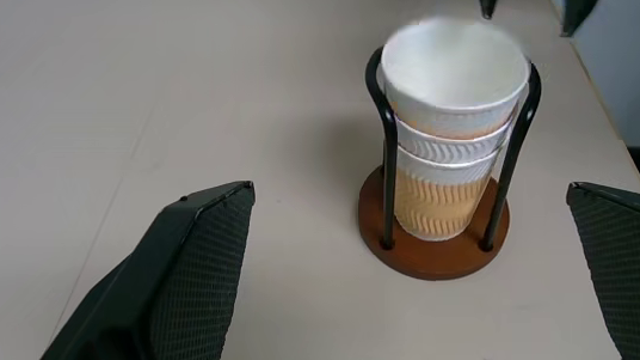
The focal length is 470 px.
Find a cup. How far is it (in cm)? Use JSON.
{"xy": [456, 74], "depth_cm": 22.8}
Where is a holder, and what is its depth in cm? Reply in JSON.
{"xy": [456, 257], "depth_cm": 29.4}
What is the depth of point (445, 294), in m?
0.288
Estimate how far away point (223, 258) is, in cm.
8.5
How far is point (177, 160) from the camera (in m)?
0.358
